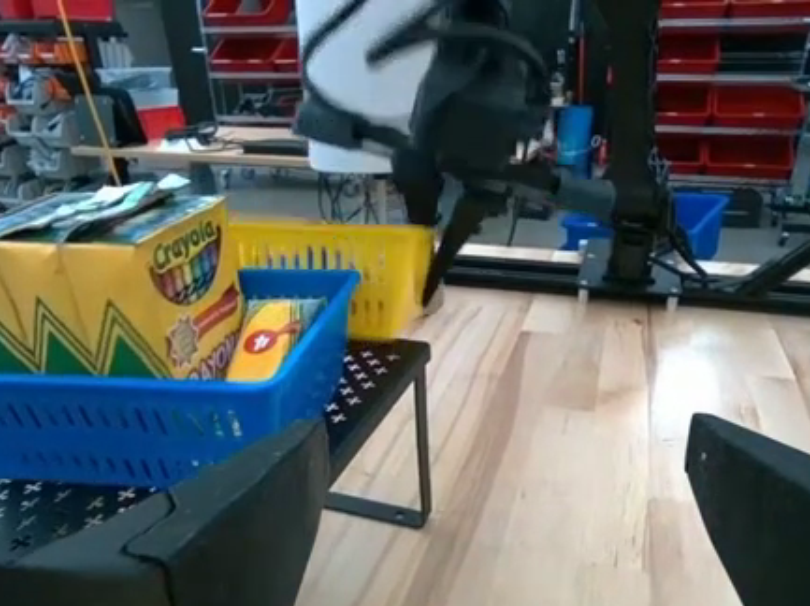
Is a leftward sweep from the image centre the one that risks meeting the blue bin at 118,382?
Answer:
yes
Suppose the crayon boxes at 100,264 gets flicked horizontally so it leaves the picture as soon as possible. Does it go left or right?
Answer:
left
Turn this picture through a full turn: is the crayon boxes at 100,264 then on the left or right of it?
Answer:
left
